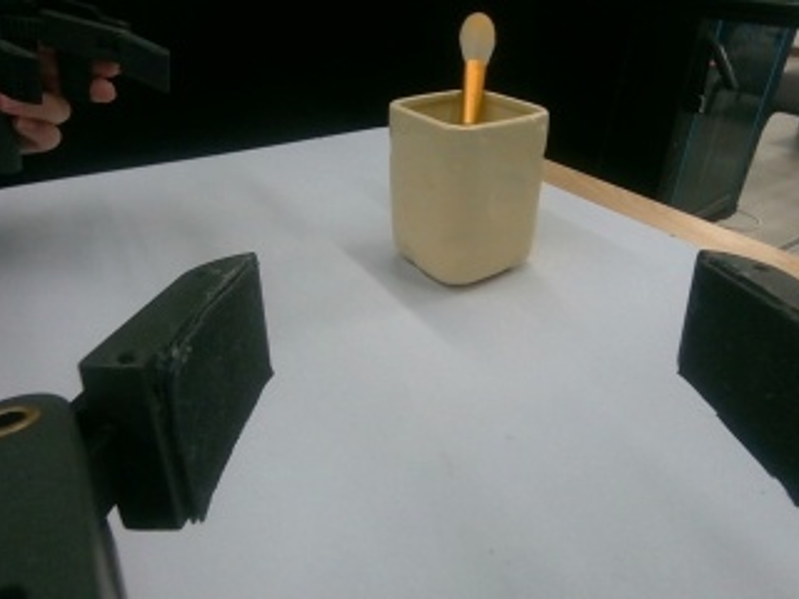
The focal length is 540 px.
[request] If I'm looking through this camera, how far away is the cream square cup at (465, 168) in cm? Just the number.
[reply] 31.8
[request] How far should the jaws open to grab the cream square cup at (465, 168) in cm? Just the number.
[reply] 10.0
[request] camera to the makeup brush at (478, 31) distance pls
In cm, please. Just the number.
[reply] 37.7
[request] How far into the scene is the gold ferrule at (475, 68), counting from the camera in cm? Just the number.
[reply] 37.6
